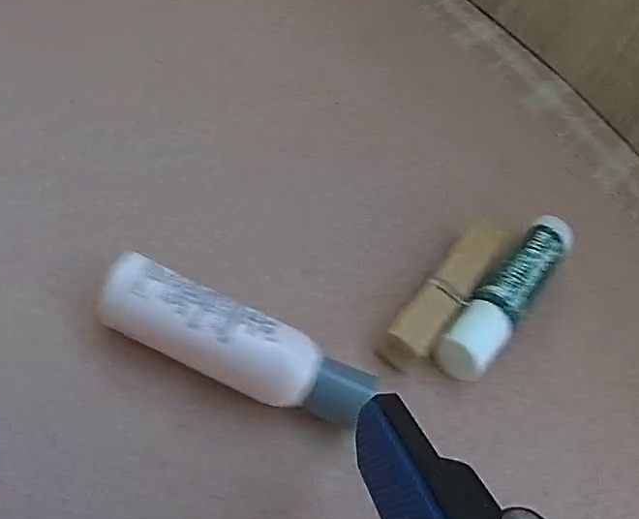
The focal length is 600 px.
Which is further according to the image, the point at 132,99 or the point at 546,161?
the point at 546,161

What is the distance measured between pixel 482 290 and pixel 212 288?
0.079 metres

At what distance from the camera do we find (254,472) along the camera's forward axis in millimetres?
138

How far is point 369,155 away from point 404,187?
17 mm

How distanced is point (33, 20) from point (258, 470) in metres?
0.195

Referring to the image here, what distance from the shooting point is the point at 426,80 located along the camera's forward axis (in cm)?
24.7

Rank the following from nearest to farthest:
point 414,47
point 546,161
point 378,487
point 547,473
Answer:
point 378,487
point 547,473
point 546,161
point 414,47

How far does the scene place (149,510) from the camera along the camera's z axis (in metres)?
0.126

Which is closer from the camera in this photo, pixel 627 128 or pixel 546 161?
pixel 546 161

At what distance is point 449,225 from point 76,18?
0.168 meters

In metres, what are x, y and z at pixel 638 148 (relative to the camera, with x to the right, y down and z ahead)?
(0.165, -0.052, 0.268)

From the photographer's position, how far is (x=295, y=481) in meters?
0.140

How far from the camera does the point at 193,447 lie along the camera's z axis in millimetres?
137

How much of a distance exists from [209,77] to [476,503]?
0.583ft

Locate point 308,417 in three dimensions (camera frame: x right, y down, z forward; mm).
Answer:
(-2, 40, 150)

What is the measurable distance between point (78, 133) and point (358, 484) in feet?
0.457

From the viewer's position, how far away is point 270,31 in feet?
0.788

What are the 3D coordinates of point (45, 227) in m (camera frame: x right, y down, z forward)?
(-0.079, -0.009, 0.160)

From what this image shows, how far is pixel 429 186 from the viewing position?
209 mm

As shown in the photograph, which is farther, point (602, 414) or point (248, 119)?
point (248, 119)

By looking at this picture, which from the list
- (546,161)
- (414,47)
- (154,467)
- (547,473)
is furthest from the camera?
(414,47)

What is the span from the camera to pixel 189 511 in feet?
0.422

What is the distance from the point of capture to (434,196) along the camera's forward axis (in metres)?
0.207
